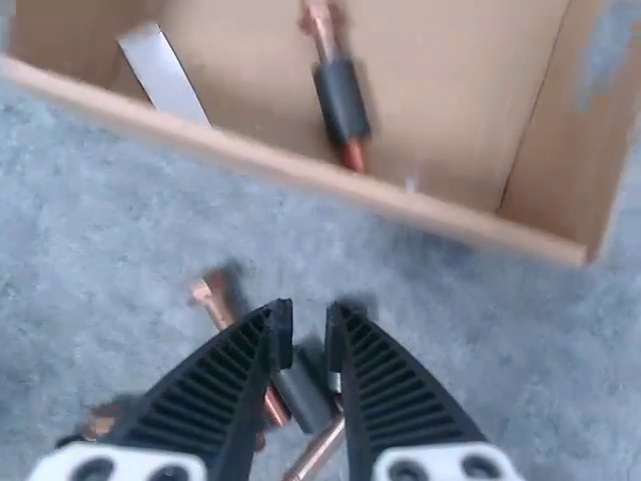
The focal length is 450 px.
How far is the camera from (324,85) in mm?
184

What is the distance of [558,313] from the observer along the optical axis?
0.700 ft

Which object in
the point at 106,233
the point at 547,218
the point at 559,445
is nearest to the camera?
the point at 547,218

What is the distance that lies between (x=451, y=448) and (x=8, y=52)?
0.152 m

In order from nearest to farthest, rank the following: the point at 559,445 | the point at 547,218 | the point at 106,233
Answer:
the point at 547,218, the point at 106,233, the point at 559,445

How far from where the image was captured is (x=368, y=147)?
20.1cm

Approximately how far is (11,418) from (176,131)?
0.507ft

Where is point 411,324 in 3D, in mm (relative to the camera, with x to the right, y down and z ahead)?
(37, 38, 207)

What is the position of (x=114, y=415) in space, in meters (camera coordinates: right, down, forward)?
(-0.088, 0.071, 0.185)

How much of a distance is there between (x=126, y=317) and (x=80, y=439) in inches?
2.17

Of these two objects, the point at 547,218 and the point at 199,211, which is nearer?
the point at 547,218

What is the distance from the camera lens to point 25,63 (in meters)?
0.136

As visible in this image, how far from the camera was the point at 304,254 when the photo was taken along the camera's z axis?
201mm

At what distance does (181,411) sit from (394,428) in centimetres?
4.0

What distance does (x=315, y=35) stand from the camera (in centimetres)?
18.7

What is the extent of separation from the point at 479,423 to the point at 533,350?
0.043 meters

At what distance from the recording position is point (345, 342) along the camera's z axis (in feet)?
0.378

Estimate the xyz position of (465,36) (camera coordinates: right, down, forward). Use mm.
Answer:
(61, -92, 205)

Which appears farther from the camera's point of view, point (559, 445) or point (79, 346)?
point (559, 445)

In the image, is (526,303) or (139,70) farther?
(526,303)

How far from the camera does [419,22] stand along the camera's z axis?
203 millimetres

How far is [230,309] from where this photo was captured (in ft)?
0.636

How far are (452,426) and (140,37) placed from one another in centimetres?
18.9
